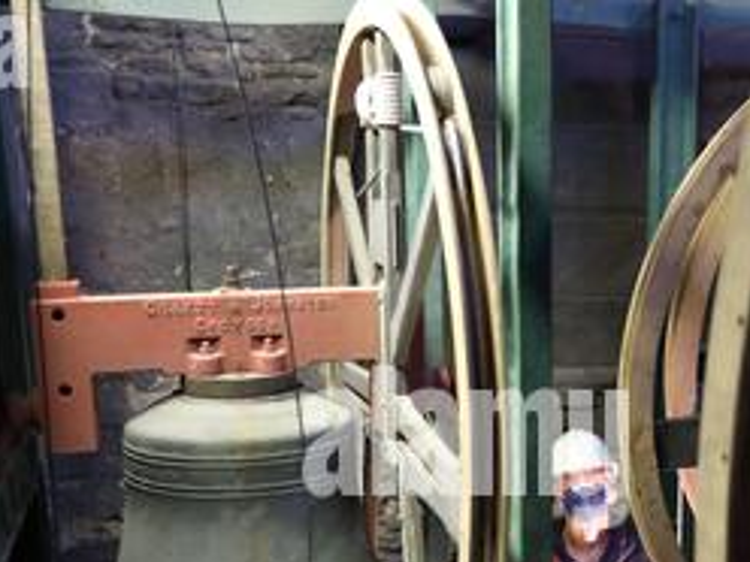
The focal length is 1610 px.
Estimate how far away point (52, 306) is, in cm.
325.4
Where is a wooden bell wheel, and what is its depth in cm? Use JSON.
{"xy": [678, 345], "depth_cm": 461.8}
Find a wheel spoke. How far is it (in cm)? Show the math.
Pixel: (415, 279)
Opposite edges: (397, 364), (430, 185)
Size in pixels = √((430 − 397)² + (364 − 185)²) = 182 px
True size ≈ 41.6 cm
Depth = focal length × true size / size in pixels = 1610 × 41.6 / 182 = 368.0 cm
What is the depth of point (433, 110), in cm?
316.3
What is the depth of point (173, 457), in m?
3.29
